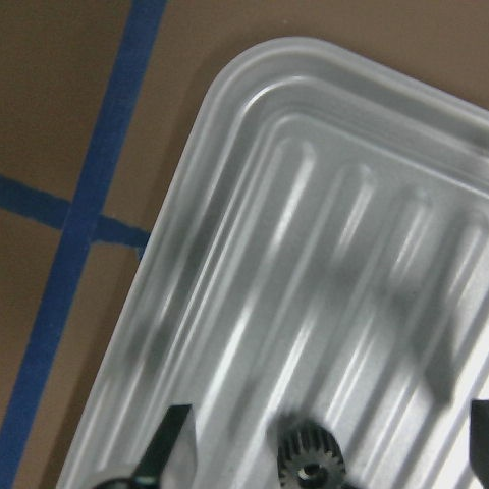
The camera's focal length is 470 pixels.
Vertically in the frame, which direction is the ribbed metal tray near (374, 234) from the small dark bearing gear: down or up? Up
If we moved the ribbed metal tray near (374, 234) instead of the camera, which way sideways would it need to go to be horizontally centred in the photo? Left
